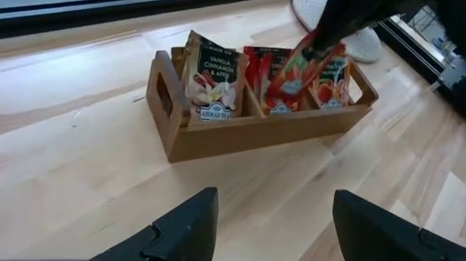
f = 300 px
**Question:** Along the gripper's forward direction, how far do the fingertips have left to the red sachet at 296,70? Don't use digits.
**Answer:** Twenty-one centimetres.

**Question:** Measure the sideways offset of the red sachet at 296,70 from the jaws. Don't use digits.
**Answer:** Three centimetres to the right.

